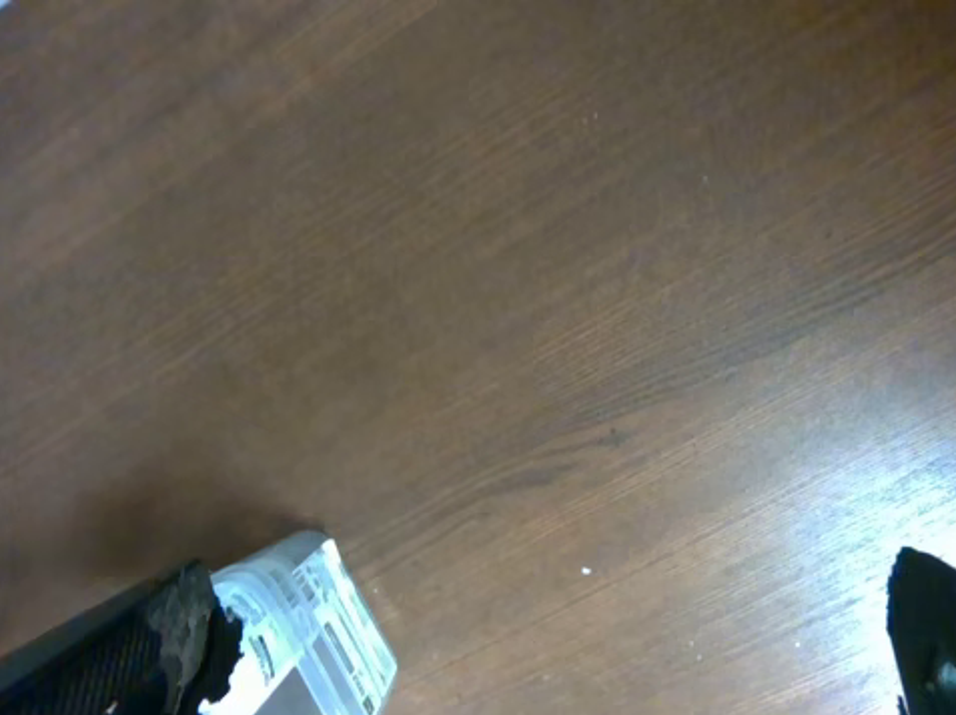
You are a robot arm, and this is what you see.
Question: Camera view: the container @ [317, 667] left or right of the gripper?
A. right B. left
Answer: B

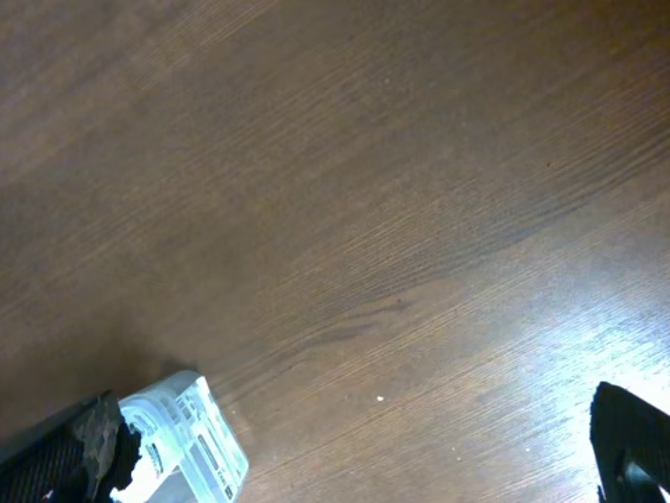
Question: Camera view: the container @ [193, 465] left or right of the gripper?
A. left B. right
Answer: A

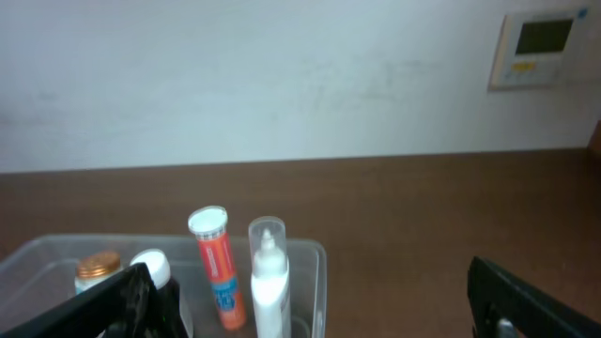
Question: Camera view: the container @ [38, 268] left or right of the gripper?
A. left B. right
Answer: A

